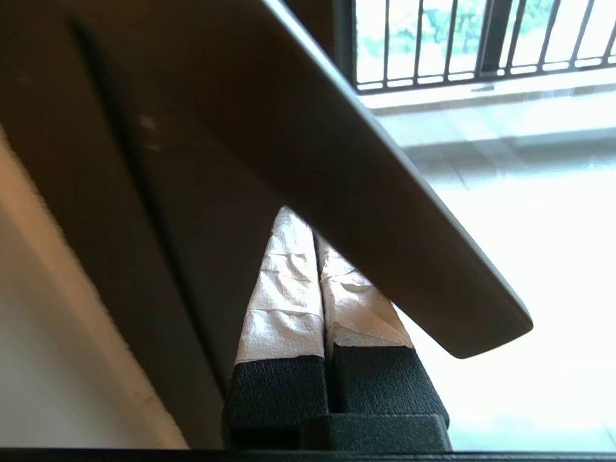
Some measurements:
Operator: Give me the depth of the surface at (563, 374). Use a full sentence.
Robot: The depth of the surface at (563, 374) is 1.07m.
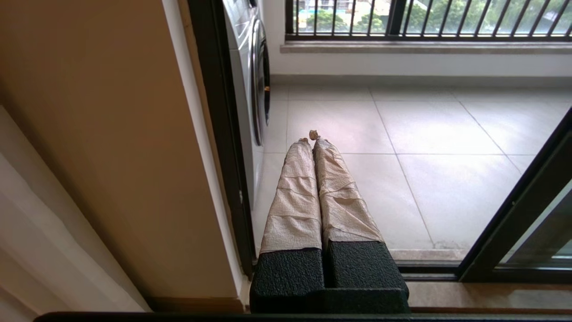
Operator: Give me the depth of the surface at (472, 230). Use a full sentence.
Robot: The depth of the surface at (472, 230) is 1.14m.
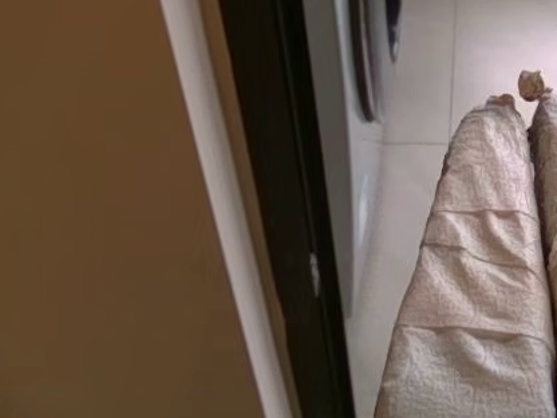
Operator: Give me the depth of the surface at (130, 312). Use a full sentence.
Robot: The depth of the surface at (130, 312) is 0.70m.
